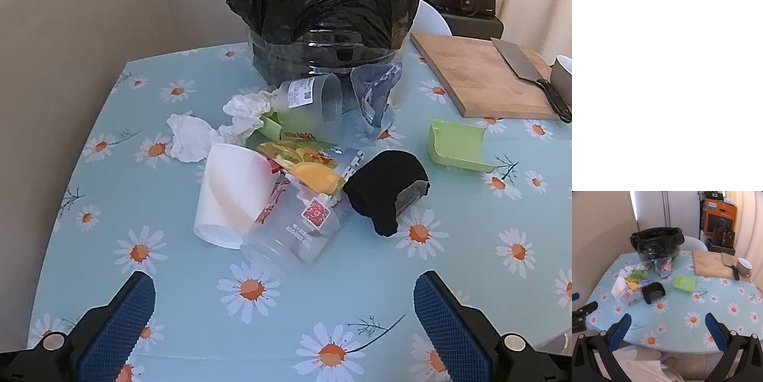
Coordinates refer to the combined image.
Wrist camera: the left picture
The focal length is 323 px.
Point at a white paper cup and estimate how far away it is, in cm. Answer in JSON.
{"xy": [231, 194], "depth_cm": 31.0}
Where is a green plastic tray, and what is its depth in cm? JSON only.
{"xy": [458, 147], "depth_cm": 37.4}
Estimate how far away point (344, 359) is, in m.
0.252
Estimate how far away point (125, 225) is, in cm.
34.8
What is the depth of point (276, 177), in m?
0.313
